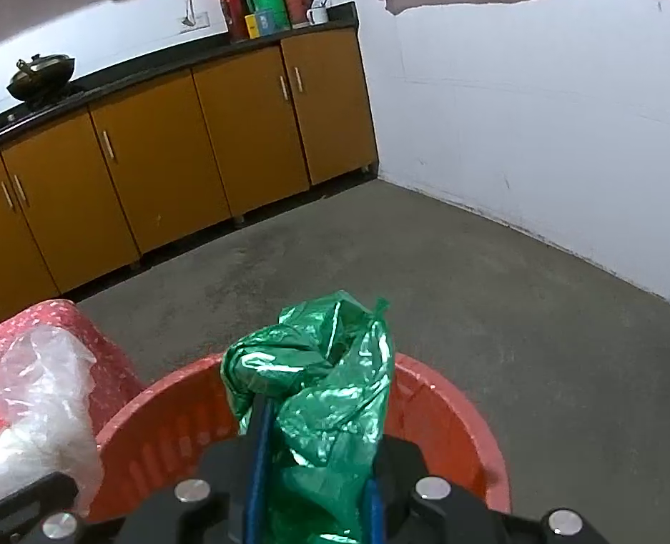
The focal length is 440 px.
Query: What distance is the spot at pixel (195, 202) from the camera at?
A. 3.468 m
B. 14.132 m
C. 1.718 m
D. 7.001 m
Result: C
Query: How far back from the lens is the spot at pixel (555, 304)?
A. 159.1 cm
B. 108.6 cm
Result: B
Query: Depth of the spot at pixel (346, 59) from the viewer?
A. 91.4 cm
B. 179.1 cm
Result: B
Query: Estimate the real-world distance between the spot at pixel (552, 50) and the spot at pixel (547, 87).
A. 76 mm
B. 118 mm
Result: B
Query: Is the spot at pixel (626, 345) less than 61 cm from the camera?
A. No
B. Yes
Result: A
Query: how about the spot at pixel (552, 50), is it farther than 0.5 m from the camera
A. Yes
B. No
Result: A
